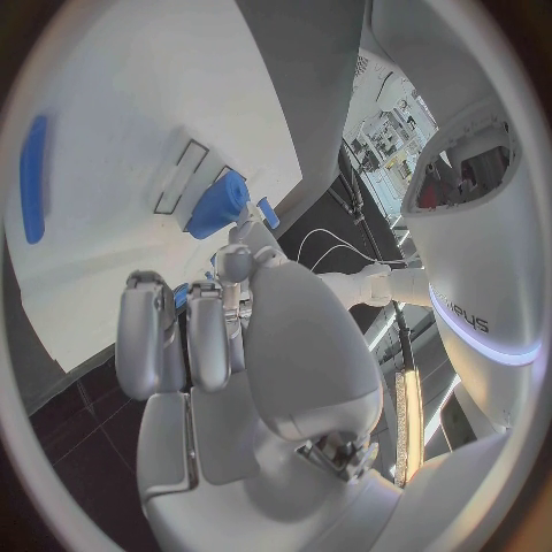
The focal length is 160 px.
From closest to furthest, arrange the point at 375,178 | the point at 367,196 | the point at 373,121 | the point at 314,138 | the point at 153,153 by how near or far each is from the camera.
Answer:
the point at 153,153
the point at 314,138
the point at 367,196
the point at 373,121
the point at 375,178

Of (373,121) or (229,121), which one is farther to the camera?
(373,121)

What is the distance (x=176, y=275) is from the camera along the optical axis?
23.4 centimetres

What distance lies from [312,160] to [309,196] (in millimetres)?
250

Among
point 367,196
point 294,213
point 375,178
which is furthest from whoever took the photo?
point 375,178

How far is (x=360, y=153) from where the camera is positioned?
2.480 m

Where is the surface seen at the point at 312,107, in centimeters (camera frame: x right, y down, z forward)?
(5.1, -16.4, 14.2)

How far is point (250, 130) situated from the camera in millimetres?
119

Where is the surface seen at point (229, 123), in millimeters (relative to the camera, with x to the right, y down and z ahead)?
(-33, -97, 98)

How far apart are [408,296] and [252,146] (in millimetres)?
516

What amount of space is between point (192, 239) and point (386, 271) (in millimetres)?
530

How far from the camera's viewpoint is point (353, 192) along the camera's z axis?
63.6 cm

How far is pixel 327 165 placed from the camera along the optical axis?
365 millimetres

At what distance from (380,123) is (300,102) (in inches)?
149.24

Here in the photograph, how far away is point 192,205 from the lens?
4.87 inches

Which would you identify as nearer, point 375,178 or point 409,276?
point 409,276

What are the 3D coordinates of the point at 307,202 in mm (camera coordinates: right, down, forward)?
(147, -230, 579)

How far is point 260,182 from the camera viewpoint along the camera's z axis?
207 millimetres

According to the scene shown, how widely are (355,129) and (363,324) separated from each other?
9.664ft

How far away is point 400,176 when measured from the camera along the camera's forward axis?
87.60 inches

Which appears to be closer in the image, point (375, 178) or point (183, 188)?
point (183, 188)

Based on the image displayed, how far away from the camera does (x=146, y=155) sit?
0.227 ft

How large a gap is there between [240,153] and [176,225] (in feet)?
0.305
